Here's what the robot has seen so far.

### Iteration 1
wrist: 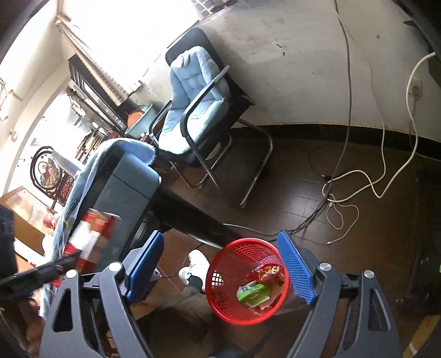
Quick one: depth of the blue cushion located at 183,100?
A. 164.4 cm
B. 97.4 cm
B. 97.4 cm


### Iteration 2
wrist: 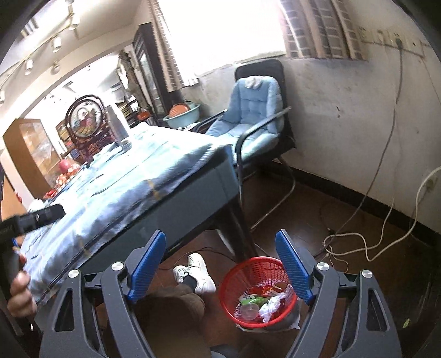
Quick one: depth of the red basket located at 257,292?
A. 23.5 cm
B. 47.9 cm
B. 47.9 cm

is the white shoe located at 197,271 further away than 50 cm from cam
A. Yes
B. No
A. Yes

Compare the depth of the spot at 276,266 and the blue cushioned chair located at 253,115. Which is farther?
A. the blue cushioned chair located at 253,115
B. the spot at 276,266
A. the blue cushioned chair located at 253,115

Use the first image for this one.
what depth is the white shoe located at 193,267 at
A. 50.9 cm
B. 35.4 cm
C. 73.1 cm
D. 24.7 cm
C. 73.1 cm

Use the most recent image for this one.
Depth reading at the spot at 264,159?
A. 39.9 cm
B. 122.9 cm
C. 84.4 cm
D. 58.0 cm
C. 84.4 cm

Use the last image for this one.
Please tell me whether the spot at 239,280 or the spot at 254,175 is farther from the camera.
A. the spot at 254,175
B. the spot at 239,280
A. the spot at 254,175

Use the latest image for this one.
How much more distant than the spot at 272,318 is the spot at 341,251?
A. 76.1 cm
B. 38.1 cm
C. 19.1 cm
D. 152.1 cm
B. 38.1 cm

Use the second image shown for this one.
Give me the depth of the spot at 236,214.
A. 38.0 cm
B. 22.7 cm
A. 38.0 cm

